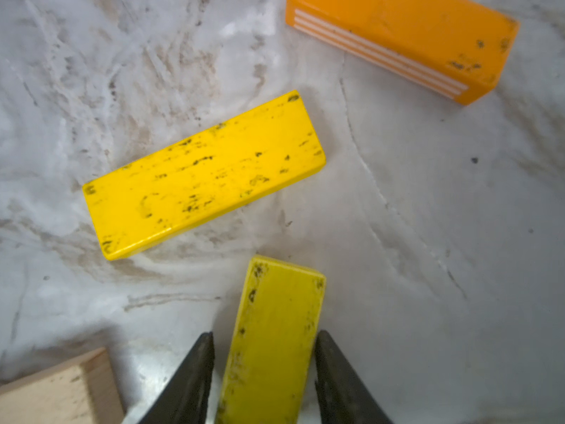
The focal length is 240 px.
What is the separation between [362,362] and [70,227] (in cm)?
13.5

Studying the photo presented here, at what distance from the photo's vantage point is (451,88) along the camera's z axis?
0.102 metres

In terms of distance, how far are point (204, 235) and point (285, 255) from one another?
35mm

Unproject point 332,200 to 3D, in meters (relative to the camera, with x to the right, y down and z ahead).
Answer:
(0.021, -0.005, 0.103)

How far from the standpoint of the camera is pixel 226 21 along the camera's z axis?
10.6cm

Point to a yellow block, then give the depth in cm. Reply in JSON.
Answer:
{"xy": [275, 322], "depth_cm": 8.5}

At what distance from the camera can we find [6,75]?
0.329ft

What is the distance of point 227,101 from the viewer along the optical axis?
0.104 meters

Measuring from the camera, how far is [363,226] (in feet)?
0.337

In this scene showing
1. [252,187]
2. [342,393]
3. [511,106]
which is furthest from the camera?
[511,106]

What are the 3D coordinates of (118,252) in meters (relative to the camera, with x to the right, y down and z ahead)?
(-0.061, 0.014, 0.084)

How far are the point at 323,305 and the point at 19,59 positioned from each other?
6.82 inches

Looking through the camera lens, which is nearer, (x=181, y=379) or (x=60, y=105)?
(x=181, y=379)

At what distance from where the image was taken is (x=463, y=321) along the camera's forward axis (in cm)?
10.2

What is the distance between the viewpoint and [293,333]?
0.280 ft

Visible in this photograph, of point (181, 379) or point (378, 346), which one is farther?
point (378, 346)

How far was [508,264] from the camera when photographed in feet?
0.342

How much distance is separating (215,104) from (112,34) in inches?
2.30
